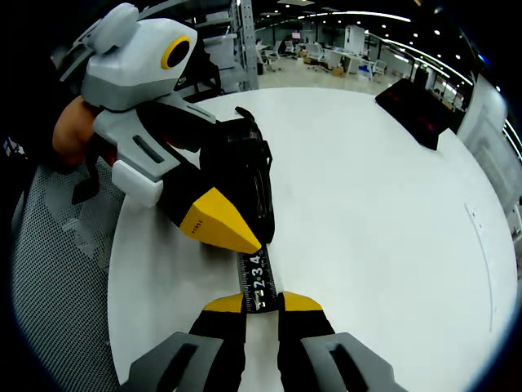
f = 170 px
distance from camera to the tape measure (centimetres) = 11.2
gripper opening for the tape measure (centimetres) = 2.2
